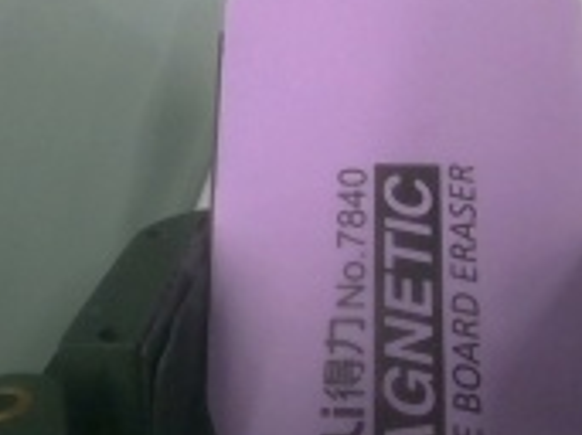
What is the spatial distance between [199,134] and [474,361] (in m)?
0.07

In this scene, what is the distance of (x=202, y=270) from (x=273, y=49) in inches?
1.11

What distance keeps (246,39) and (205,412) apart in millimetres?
44

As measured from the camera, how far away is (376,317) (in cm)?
8.1

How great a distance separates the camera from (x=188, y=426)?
7.5cm

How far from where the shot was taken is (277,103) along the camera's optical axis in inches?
3.48

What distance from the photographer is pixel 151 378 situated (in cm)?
6.8

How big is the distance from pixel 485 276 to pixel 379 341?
14 millimetres

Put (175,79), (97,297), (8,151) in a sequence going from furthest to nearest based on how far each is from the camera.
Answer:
(175,79) → (8,151) → (97,297)

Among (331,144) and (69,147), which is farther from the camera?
(69,147)

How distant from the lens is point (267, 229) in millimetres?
84

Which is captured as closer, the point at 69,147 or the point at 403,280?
the point at 403,280

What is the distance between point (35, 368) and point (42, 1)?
0.166 ft

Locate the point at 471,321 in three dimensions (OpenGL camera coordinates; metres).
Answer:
(0.020, -0.011, -0.081)

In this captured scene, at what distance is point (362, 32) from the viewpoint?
0.09 m

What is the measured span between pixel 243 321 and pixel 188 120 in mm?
64

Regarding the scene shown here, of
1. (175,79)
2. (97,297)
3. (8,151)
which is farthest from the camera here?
(175,79)

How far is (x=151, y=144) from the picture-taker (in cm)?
13.2

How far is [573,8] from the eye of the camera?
0.09 metres

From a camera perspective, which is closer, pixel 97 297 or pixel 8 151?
pixel 97 297

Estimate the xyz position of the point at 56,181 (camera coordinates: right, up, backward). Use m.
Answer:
(-0.035, 0.005, -0.113)

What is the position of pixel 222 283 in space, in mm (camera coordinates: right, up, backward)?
(-8, -7, -84)

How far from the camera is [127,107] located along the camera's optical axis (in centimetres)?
12.4
